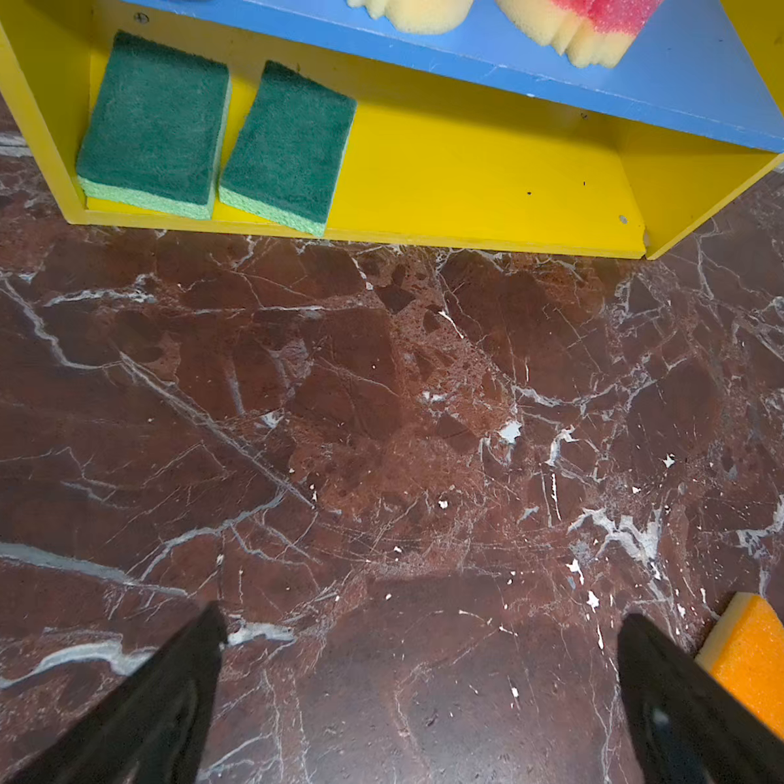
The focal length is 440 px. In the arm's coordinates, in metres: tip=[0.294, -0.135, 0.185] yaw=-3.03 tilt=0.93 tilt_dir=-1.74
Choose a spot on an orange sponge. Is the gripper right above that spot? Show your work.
Orange sponge: pixel (749, 654)
Where the gripper would land: (300, 616)
Error right in the image: about 0.320 m
Error up in the image: about -0.030 m
Image right, in the arm's axes = (cos(yaw), sin(yaw)) = (cos(-3.03), sin(-3.03)) = (-0.994, -0.111)
Image up, in the arm's axes = (-sin(yaw), cos(yaw)) = (0.111, -0.994)
Move = error right * image right + error up * image up = 0.320 * (-0.994, -0.111) + (-0.030) * (0.111, -0.994) = (-0.321, -0.006) m
Target = tip + move = (0.294, -0.135) + (-0.321, -0.006) = (-0.027, -0.141) m
Distance to move = sqrt((-0.321)^2 + (-0.006)^2) = 0.321 m
Lined up (within 0.02 m)? 0.321 >= 0.02, so no
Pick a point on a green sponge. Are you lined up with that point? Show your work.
Green sponge: pixel (148, 161)
Where the gripper would land: (300, 616)
Error right in the image: about -0.120 m
Error up in the image: about 0.238 m
Image right, in the arm's axes = (cos(yaw), sin(yaw)) = (cos(-3.03), sin(-3.03)) = (-0.994, -0.111)
Image up, in the arm's axes = (-sin(yaw), cos(yaw)) = (0.111, -0.994)
Move = error right * image right + error up * image up = -0.120 * (-0.994, -0.111) + 0.238 * (0.111, -0.994) = (0.146, -0.223) m
Target = tip + move = (0.294, -0.135) + (0.146, -0.223) = (0.440, -0.358) m
Distance to move = sqrt(0.146^2 + (-0.223)^2) = 0.267 m
Lined up (within 0.02 m)? 0.267 >= 0.02, so no
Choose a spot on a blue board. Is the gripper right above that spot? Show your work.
Blue board: pixel (684, 83)
Where the gripper would land: (300, 616)
Error right in the image: about 0.209 m
Error up in the image: about 0.314 m
Image right, in the arm's axes = (cos(yaw), sin(yaw)) = (cos(-3.03), sin(-3.03)) = (-0.994, -0.111)
Image up, in the arm's axes = (-sin(yaw), cos(yaw)) = (0.111, -0.994)
Move = error right * image right + error up * image up = 0.209 * (-0.994, -0.111) + 0.314 * (0.111, -0.994) = (-0.173, -0.335) m
Target = tip + move = (0.294, -0.135) + (-0.173, -0.335) = (0.121, -0.470) m
Distance to move = sqrt((-0.173)^2 + (-0.335)^2) = 0.377 m
Lined up (within 0.02 m)? 0.377 >= 0.02, so no
